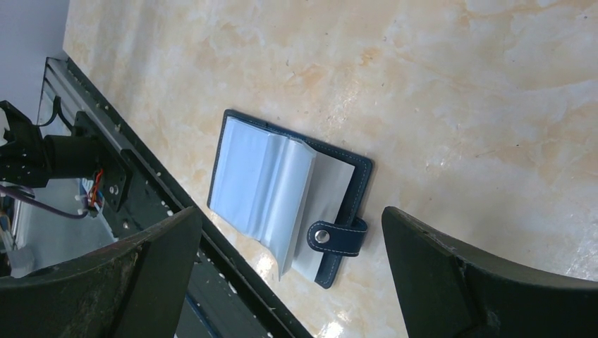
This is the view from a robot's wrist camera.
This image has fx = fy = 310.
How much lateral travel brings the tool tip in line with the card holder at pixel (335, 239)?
1.1 inches to the right
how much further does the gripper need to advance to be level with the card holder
0.6 inches
